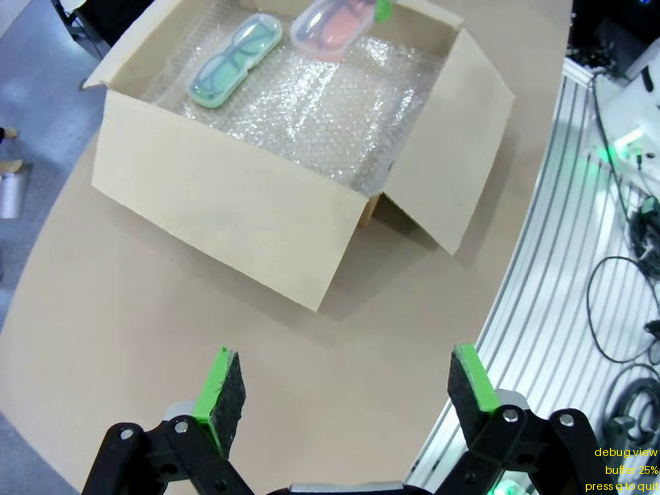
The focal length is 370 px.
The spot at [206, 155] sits 37 cm from the camera.
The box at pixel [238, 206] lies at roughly 37 cm from the camera.
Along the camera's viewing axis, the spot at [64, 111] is 156 cm out.
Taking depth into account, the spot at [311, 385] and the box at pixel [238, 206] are 21 cm apart.
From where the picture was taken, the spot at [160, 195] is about 39 cm away.
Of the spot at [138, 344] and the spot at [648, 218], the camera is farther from the spot at [648, 218].
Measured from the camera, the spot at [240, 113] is 45 cm away.
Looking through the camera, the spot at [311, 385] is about 39 cm away.
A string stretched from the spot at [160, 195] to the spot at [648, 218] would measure 82 cm.
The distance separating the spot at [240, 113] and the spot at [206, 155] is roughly 11 cm.
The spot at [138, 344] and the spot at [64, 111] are 188 cm apart.
